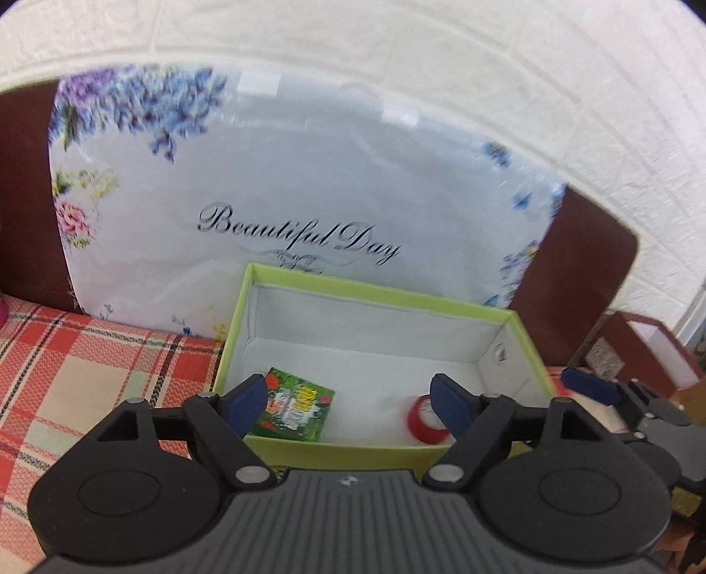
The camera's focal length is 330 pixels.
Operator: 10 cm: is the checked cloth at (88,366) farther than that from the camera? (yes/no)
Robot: yes
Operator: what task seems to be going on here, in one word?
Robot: packing
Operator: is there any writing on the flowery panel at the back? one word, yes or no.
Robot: yes
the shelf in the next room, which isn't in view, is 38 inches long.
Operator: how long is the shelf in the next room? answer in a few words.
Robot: 38 inches
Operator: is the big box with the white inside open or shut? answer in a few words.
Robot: it's open
